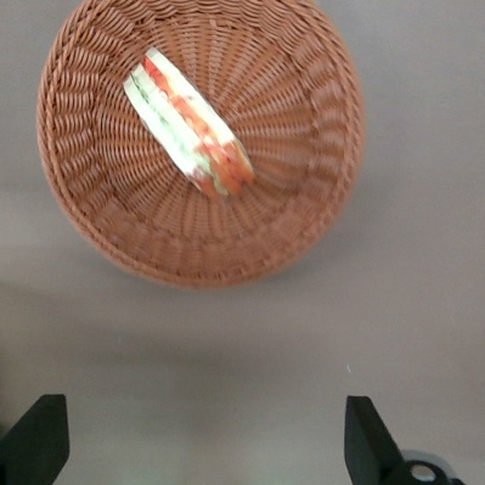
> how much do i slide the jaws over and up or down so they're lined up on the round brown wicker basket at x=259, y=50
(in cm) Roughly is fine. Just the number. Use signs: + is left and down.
[-3, -19]
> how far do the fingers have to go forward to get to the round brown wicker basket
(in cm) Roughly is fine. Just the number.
31
